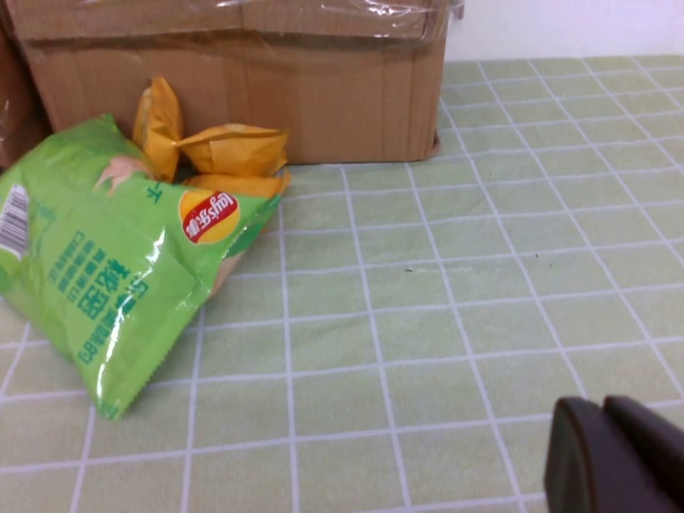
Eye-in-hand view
**Which object has the greater depth, pixel <596, 87> or pixel <164, 214>?**
pixel <596, 87>

**how far is pixel <42, 475> from pixel <596, 87> in real life
Give it in millimeters. No need to be exact.**
529 millimetres

**What's the camera's distance to pixel <449, 236>, in millimeters? No need to be exact.**
424 millimetres

**Find the distance between pixel <120, 422> and the camera. Give it in millimeters. No need to be exact.**
318 millimetres

**So how far is pixel <449, 236> from pixel <120, 422>, in millimeters? No need to be exact.**
229 millimetres

**What's the distance to pixel <42, 475> from the camera position, in millimeters? No need to be exact.**
297 millimetres

**what is distance between pixel <189, 475> and pixel <72, 381>
Give it in millimeters. No need to be exact.**
89 millimetres

